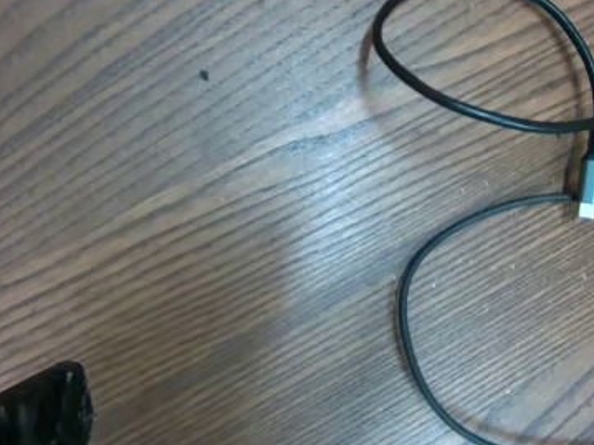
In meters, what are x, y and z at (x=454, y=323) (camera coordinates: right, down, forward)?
(0.076, 0.048, 0.253)

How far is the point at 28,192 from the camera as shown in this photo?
245 mm

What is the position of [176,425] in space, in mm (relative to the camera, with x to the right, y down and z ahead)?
(-52, 90, 247)

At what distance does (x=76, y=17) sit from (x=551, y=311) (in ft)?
0.857

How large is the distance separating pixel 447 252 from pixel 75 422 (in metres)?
0.193

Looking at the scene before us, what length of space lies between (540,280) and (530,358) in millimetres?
38

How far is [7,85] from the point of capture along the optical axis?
24.5 centimetres

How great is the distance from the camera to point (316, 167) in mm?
251

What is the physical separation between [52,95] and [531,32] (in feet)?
0.748

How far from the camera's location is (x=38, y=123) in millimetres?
245

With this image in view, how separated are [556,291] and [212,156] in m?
0.179

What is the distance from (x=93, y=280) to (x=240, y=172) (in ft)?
0.259

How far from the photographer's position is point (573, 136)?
0.257 metres

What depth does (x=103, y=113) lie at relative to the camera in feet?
0.808

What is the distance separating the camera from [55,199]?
0.245 meters

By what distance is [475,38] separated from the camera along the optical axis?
254 mm

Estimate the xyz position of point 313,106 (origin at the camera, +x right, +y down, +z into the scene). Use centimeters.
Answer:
(0.8, -5.4, 25.1)

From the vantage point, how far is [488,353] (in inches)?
10.01
